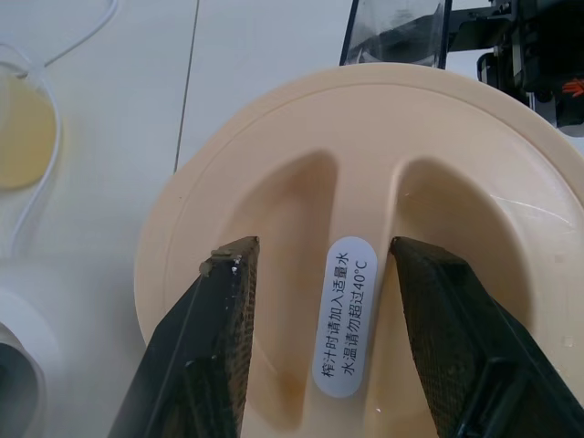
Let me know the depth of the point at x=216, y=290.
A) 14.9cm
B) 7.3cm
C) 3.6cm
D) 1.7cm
B
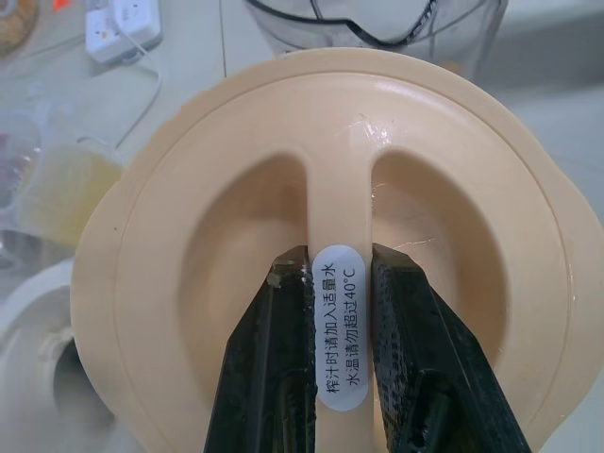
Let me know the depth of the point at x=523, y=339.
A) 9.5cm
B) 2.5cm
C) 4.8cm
A
